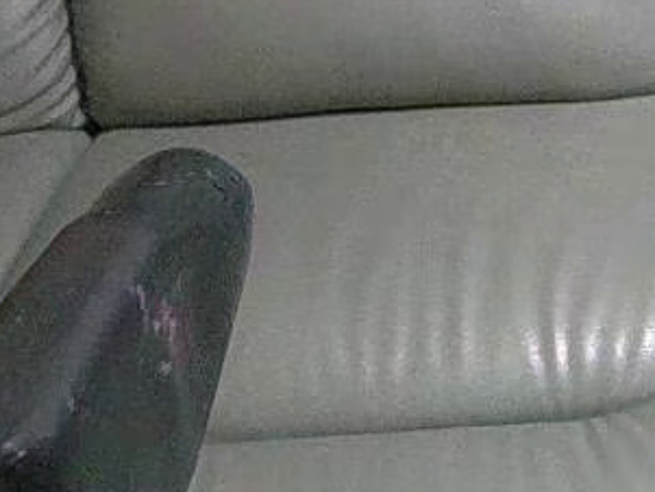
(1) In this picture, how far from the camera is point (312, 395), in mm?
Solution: I'd say 536 millimeters.
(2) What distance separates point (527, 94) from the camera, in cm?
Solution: 74.3 centimeters.
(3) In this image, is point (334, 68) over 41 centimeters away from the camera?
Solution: yes
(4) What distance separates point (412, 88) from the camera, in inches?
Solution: I'd say 29.6 inches.
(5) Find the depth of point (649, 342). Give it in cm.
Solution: Maybe 51.4 centimeters.
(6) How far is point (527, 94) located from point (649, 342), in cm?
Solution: approx 29.7 centimeters
